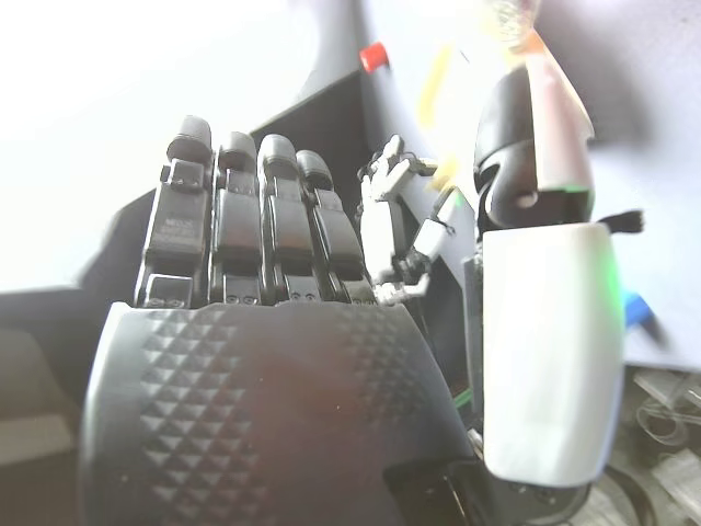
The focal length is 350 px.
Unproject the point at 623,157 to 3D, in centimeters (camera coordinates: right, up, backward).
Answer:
(20.1, 9.3, -24.8)

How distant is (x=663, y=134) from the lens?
211 mm

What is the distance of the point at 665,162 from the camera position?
21.8 centimetres

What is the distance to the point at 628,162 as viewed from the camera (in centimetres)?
24.6

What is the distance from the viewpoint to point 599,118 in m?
0.249

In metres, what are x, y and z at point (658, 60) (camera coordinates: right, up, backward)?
(0.181, 0.130, -0.191)

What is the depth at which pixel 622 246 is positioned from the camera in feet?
0.956

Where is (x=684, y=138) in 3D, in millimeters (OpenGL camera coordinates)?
(202, 88, -199)

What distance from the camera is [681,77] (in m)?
0.184

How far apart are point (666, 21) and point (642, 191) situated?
112 mm

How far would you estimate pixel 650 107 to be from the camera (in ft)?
0.690

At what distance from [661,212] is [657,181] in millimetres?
24

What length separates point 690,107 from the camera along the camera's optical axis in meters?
0.187

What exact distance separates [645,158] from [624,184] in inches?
1.19

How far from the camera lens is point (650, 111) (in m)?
0.211
